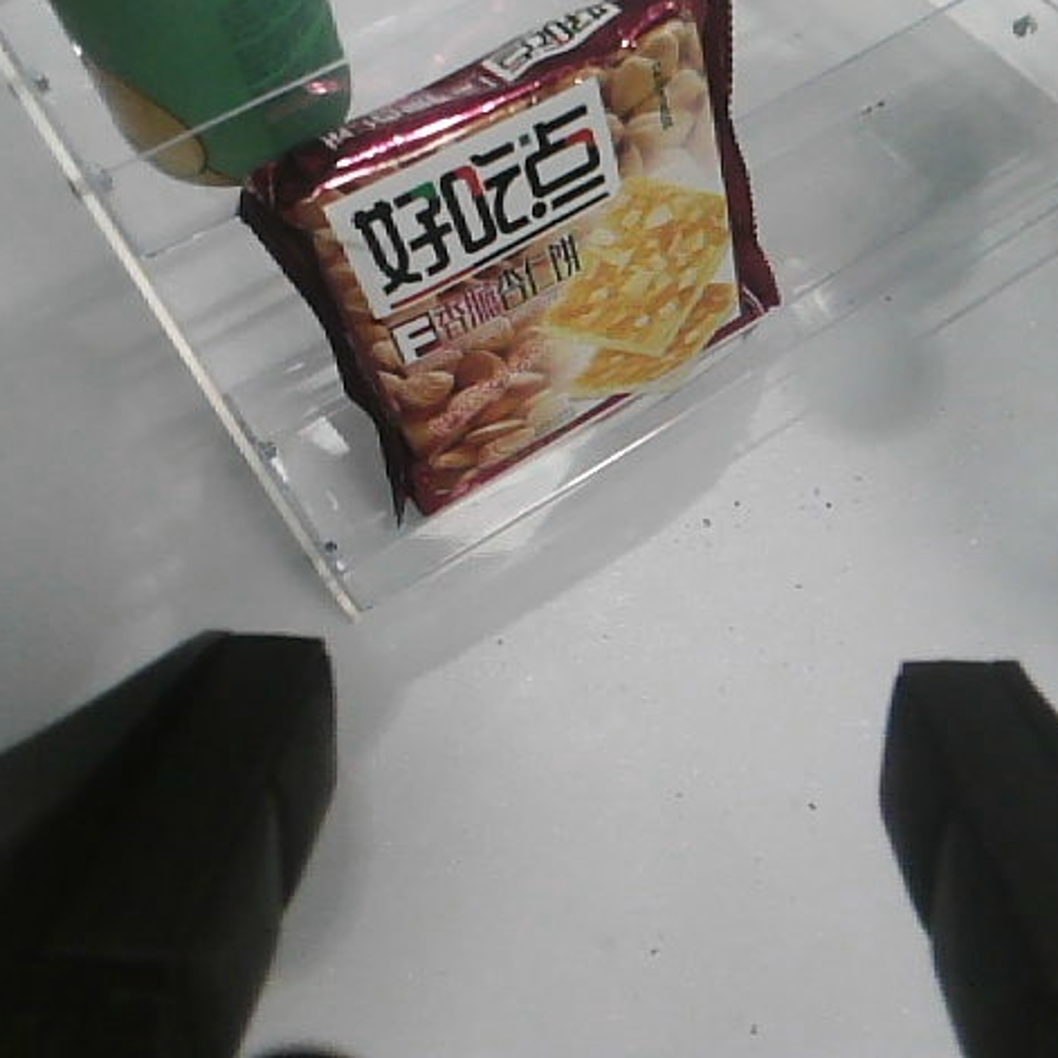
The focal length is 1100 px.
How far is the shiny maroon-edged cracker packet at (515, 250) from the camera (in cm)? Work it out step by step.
Actual size ≈ 13.2 cm
Edge pixels: (334, 345), (733, 138)
Size in pixels = √((733 - 334)² + (345 - 138)²) = 449 px
Depth = focal length · actual size / size in pixels = 1100 · 13.2 / 449 = 32.3 cm
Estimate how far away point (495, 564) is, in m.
0.354
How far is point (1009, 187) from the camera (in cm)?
42.8
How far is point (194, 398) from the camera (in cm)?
38.9
